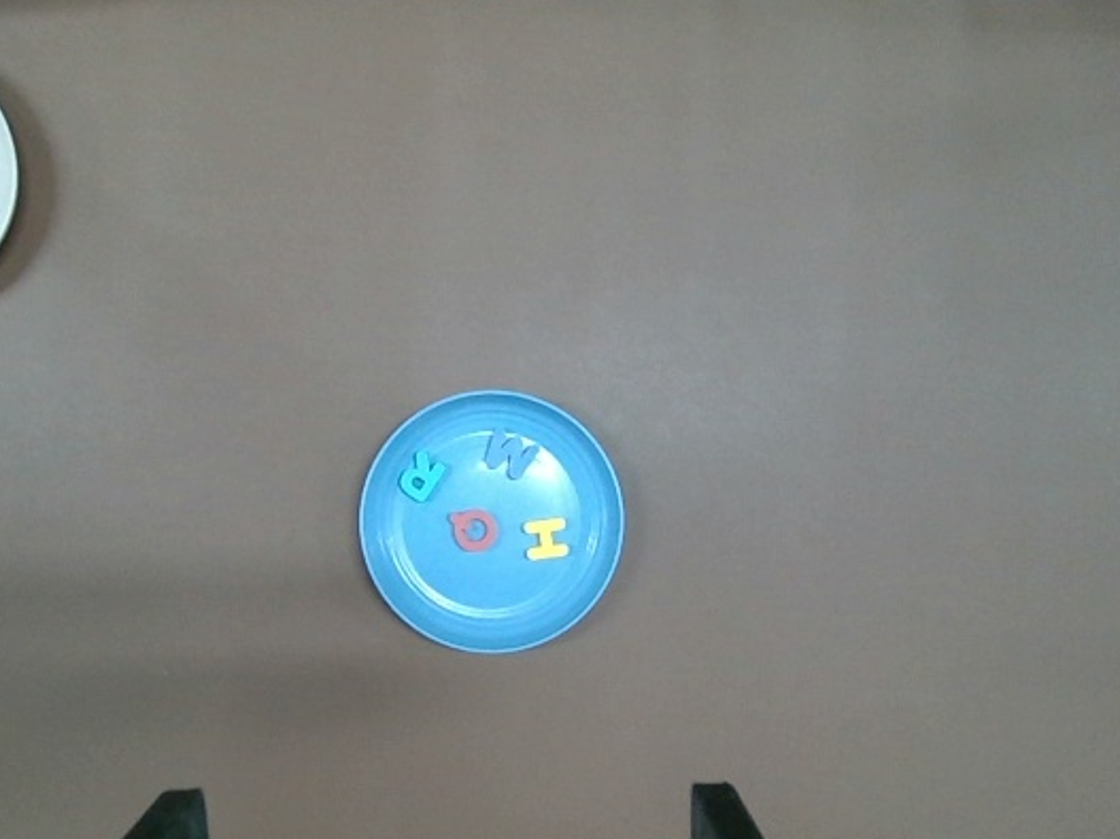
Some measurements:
<question>The blue plate at (489, 504) width (mm)?</question>
<answer>Best guess: 198 mm.</answer>
